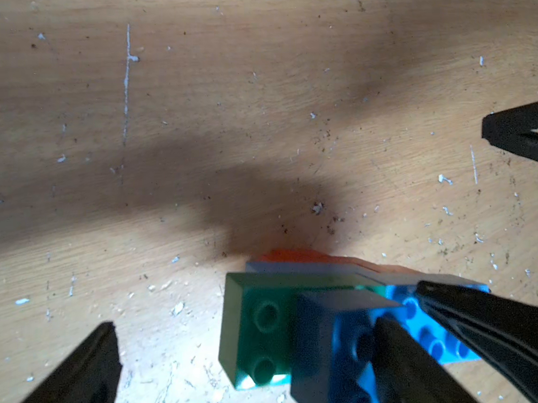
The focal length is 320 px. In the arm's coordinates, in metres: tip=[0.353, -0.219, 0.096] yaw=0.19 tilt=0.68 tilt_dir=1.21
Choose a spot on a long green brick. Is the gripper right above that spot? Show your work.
Long green brick: at (260, 335)
Going straight down, the gripper lands at: (238, 335)
Offset right in the picture ≈ 0.006 m
Offset up in the picture ≈ 0.000 m
Picture right, in the arm's axes = (cos(yaw), sin(yaw)) = (cos(0.19), sin(0.19)) = (0.982, 0.189)
Picture up, in the arm's axes = (-sin(yaw), cos(yaw)) = (-0.189, 0.982)
Move = offset right × picture right + offset up × picture up = 0.006 × (0.982, 0.189) + 0.000 × (-0.189, 0.982) = (0.006, 0.001) m
New position = tip + move = (0.353, -0.219) + (0.006, 0.001) = (0.359, -0.218) m
Distance to move = √(0.006² + 0.001²) = 0.006 m
Lined up (within 0.02 m)? 0.006 < 0.02, so yes
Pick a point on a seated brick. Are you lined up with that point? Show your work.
Seated brick: at (329, 360)
Going straight down, the gripper lands at: (238, 335)
Offset right in the picture ≈ 0.019 m
Offset up in the picture ≈ -0.003 m
Picture right, in the arm's axes = (cos(yaw), sin(yaw)) = (cos(0.19), sin(0.19)) = (0.982, 0.189)
Picture up, in the arm's axes = (-sin(yaw), cos(yaw)) = (-0.189, 0.982)
Move = offset right × picture right + offset up × picture up = 0.019 × (0.982, 0.189) + (-0.003) × (-0.189, 0.982) = (0.019, 0.001) m
New position = tip + move = (0.353, -0.219) + (0.019, 0.001) = (0.372, -0.218) m
Distance to move = √(0.019² + 0.001²) = 0.019 m
Lined up (within 0.02 m)? 0.019 < 0.02, so yes
